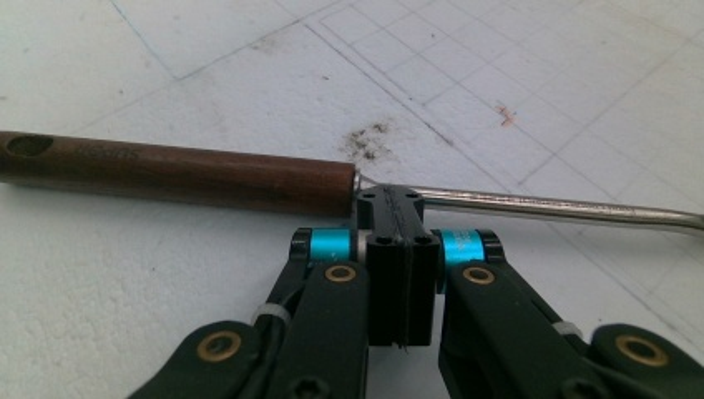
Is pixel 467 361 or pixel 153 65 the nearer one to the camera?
pixel 467 361

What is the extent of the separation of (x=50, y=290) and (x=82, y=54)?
0.11 meters

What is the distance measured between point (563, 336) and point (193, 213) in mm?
108

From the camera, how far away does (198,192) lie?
0.12 meters

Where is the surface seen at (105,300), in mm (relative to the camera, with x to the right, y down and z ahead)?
(-72, 29, 105)

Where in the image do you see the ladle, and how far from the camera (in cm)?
(249, 177), 11.3 cm

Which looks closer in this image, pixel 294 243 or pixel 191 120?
pixel 294 243

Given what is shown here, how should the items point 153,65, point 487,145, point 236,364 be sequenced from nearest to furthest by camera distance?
1. point 236,364
2. point 487,145
3. point 153,65

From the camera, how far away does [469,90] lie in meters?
0.15

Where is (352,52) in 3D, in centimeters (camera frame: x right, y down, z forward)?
(0.0, -6.5, 15.9)

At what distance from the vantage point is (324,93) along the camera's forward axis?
14.6cm

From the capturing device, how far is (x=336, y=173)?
3.84 inches

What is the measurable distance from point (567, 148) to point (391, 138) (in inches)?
2.52

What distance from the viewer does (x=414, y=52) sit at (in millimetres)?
158

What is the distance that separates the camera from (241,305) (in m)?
0.10

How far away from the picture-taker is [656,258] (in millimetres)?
109

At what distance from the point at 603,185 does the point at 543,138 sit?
2.5 centimetres

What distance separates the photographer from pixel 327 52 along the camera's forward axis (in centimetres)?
15.9
